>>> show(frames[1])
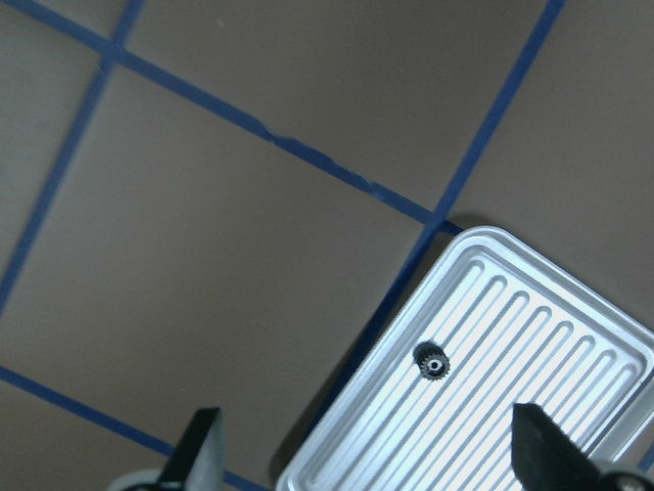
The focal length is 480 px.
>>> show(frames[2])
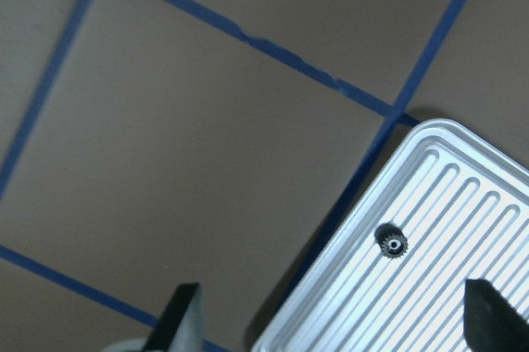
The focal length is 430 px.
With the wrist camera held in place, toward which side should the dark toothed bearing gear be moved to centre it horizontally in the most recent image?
left
